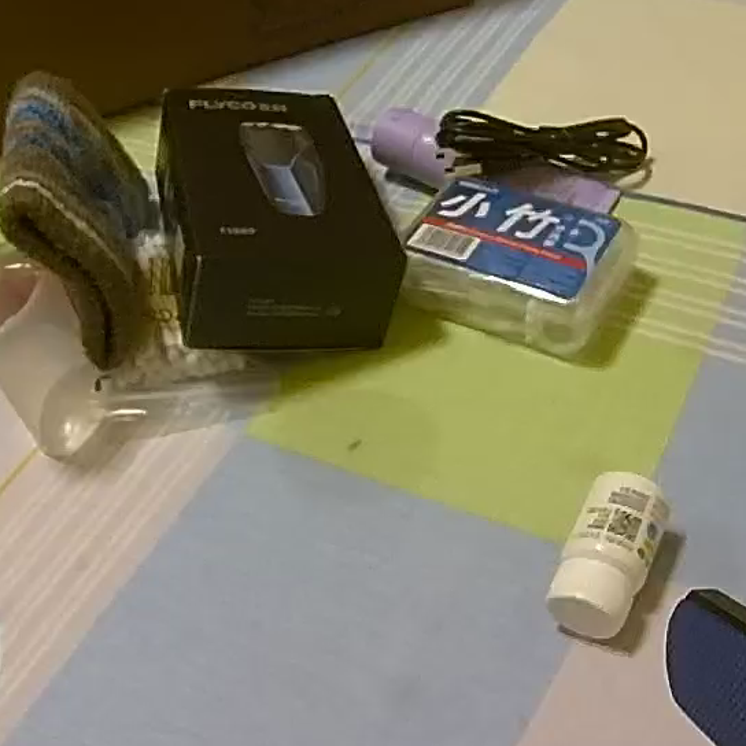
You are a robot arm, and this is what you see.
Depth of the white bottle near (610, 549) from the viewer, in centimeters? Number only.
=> 29.7
